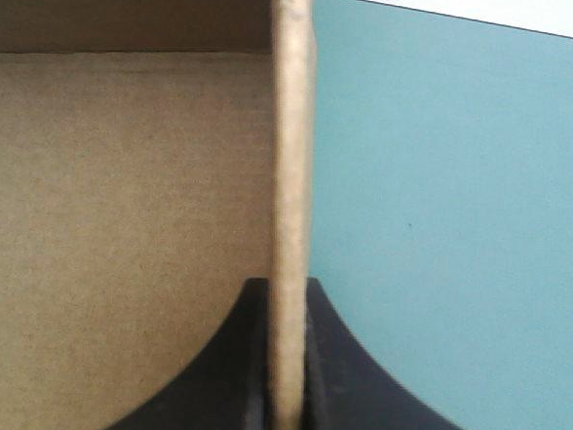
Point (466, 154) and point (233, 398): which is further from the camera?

Point (466, 154) is further away.

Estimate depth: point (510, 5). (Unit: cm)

Maybe 46.7 cm.

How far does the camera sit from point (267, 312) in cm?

Depth: 10.0 cm.

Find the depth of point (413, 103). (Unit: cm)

Its depth is about 44.3 cm.

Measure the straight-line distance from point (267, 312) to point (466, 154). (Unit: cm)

I get 36.7 cm.

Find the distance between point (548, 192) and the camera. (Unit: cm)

Approximately 40.5 cm.

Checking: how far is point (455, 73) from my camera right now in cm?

Depth: 44.9 cm.

